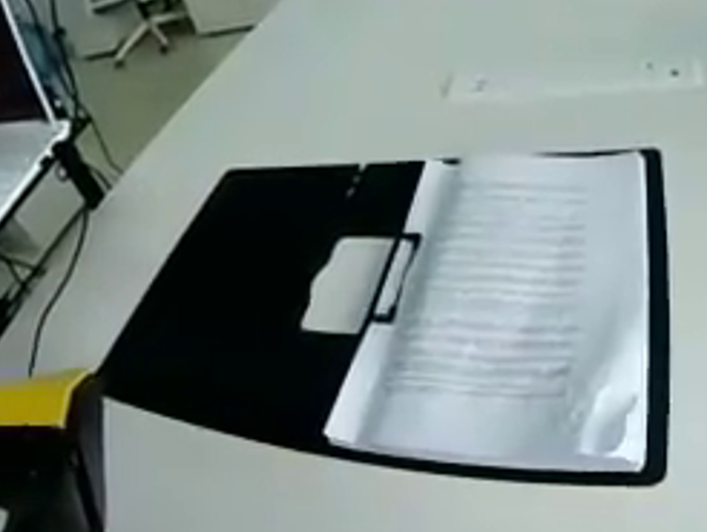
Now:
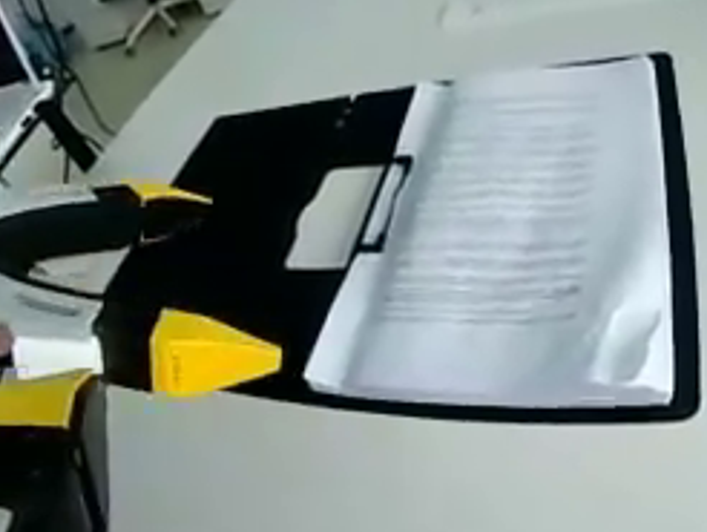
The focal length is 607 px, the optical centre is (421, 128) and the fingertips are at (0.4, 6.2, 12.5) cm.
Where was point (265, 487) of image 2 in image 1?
[286, 524]
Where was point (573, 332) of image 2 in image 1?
[563, 408]
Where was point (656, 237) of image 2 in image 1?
[638, 327]
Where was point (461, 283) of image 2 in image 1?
[465, 358]
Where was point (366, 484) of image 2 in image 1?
[380, 527]
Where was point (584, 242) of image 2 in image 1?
[575, 328]
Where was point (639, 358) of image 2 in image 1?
[618, 433]
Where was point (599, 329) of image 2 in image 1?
[585, 407]
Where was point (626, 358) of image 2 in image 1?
[607, 432]
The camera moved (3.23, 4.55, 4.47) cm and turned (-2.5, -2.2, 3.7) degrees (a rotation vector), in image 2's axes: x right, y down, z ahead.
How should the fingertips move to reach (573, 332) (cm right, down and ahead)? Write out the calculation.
In image 1: (563, 408)
Lens distortion: too large to triangulate
Estimated depth ≈ 30.9 cm
Right of the camera ≈ 8.2 cm
Down from the camera ≈ 11.1 cm
Offset = (right, down, depth) − fingertips = (8.2, 11.1, 30.9) − (0.4, 6.2, 12.5) = (7.8, 4.9, 18.4) cm
Between the fingers? no
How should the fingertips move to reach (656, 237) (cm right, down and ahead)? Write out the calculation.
In image 1: (638, 327)
Lens distortion: too large to triangulate
Estimated depth ≈ 34.0 cm
Right of the camera ≈ 14.1 cm
Down from the camera ≈ 6.5 cm
Offset = (right, down, depth) − fingertips = (14.1, 6.5, 34.0) − (0.4, 6.2, 12.5) = (13.7, 0.3, 21.5) cm
Between the fingers? no
